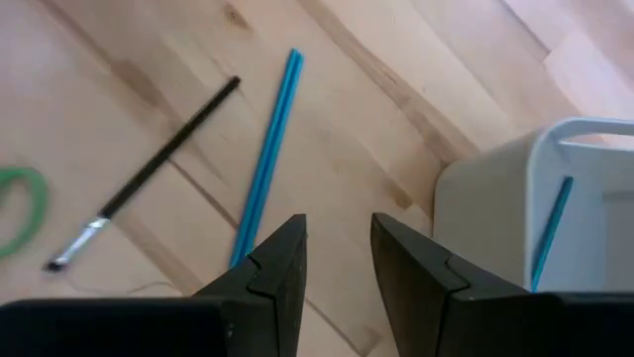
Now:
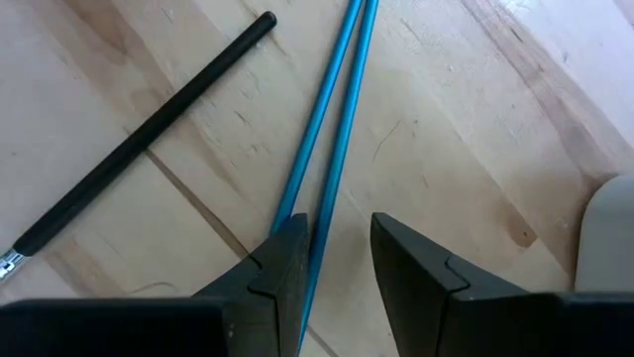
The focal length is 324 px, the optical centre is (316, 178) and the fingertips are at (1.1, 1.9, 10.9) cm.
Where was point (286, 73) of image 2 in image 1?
[248, 110]
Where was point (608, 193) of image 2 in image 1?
[455, 171]
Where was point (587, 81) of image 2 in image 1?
[439, 104]
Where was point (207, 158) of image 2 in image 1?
[205, 163]
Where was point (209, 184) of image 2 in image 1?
[206, 178]
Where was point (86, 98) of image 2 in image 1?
[133, 130]
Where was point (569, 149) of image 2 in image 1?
[430, 145]
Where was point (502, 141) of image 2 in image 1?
[385, 143]
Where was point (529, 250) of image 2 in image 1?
[408, 210]
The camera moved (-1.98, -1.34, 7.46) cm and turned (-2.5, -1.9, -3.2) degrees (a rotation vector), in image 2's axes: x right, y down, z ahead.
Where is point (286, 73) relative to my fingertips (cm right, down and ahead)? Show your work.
Same point in image 1: (248, 110)
Lens distortion: small
Without the rotation = (248, 110) rotated by (2.5, 1.9, 3.2) degrees = (263, 92)
Disparity in x = 263 − 286 = -23 px
Pixels from centre = 263 − 316 = -53 px
Depth = (focal length × move right − pixels from centre × move ahead) ÷ disparity = (324 × (-1.98) − (-53) × 7.46) ÷ (-23) = (-641.52 − (-395.38)) ÷ (-23) = -246.14 ÷ (-23) = 10.7 cm
Right of the camera = (x − centre x) × depth ÷ focal length = (286 − 316) × 10.7 ÷ 324 = -1.0 cm
Down from the camera = (y − centre y) × depth ÷ focal length = (73 − 178) × 10.7 ÷ 324 = -3.5 cm
Offset = (right, down, depth) − fingertips = (-1.0, -3.5, 10.7) − (1.1, 1.9, 10.9) = (-2.1, -5.4, -0.2) cm
Between the fingers? no
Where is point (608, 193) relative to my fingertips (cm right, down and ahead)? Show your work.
Same point in image 1: (455, 171)
Lens distortion: small
Without the rotation = (455, 171) rotated by (2.5, 1.9, 3.2) degrees = (469, 165)
Disparity in x = 469 − 608 = -139 px
Pixels from centre = 469 − 316 = 153 px
Depth = (focal length × move right − pixels from centre × move ahead) ÷ disparity = (324 × (-1.98) − 153 × 7.46) ÷ (-139) = (-641.52 − 1141.38) ÷ (-139) = -1782.9 ÷ (-139) = 12.8 cm
Right of the camera ≈ 11.7 cm
Down from the camera ≈ 0.6 cm
Offset = (right, down, depth) − fingertips = (11.7, 0.6, 12.8) − (1.1, 1.9, 10.9) = (10.6, -1.3, 1.9) cm
Between the fingers? no
